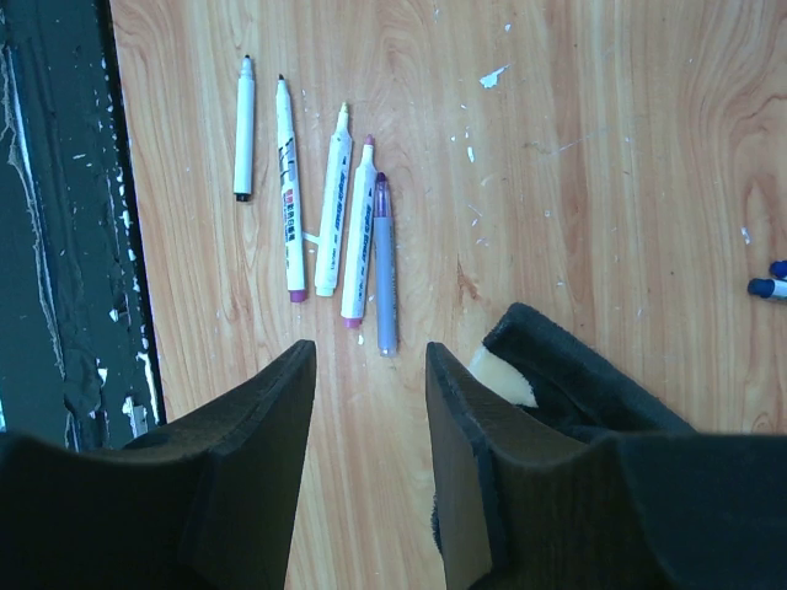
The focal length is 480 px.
Compared with the jaws, is the blue-capped white marker seen at <764, 288> on the left or the right?
=> right
How far to go forward till I'm level with the blue-capped white marker seen at <764, 288>?
=> about 7.9 cm
